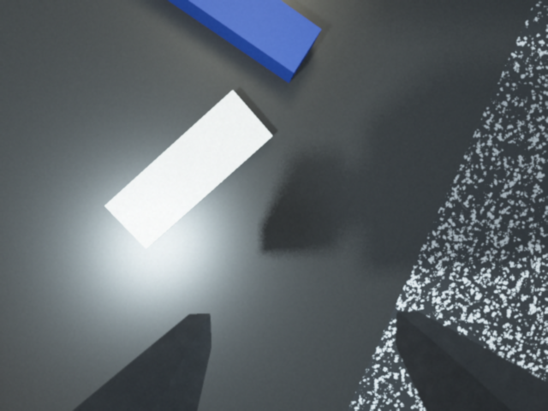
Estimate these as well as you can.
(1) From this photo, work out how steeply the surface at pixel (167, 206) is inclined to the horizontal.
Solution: 0 degrees.
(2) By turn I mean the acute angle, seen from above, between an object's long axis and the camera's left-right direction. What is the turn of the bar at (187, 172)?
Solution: 41 degrees.
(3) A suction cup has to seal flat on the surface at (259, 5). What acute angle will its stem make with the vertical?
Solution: 0 degrees.
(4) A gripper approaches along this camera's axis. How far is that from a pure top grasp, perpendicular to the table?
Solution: 7 degrees.
